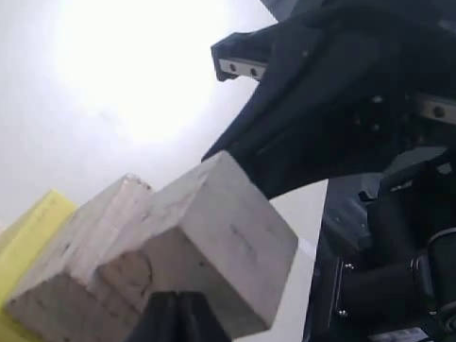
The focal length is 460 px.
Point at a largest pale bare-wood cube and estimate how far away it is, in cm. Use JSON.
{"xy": [209, 235], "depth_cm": 12.2}
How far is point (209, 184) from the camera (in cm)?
13.0
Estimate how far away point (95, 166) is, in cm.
40.3
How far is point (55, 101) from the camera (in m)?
0.400
